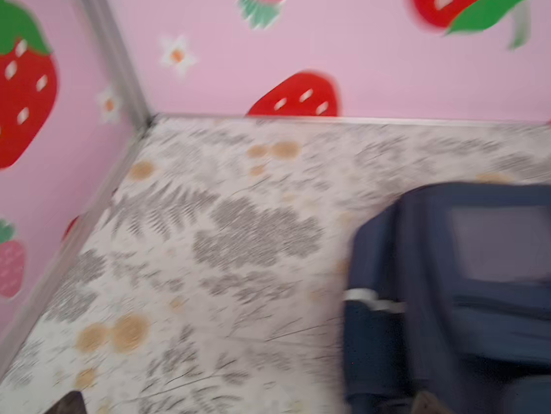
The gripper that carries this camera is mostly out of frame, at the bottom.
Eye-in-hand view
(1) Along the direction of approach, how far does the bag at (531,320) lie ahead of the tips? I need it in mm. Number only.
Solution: 110
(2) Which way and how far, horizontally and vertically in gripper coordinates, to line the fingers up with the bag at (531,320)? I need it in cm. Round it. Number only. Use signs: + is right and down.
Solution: (20, 7)
